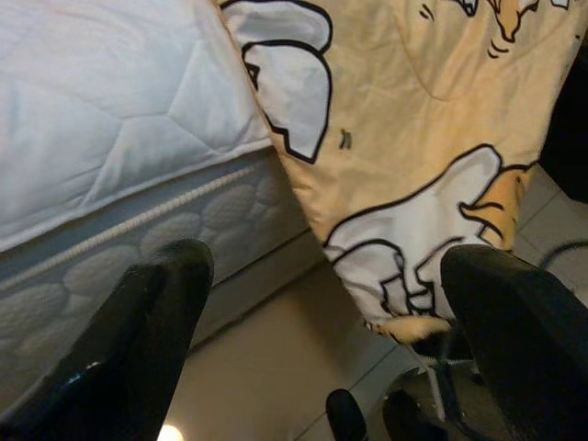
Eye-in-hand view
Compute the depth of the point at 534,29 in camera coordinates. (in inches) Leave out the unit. 20.7
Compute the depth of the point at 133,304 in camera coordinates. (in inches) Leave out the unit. 2.6
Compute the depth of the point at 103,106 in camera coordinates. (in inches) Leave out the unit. 11.5
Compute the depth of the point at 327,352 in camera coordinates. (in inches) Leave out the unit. 32.7
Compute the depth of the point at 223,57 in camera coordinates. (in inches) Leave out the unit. 13.4
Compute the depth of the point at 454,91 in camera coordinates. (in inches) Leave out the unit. 18.1
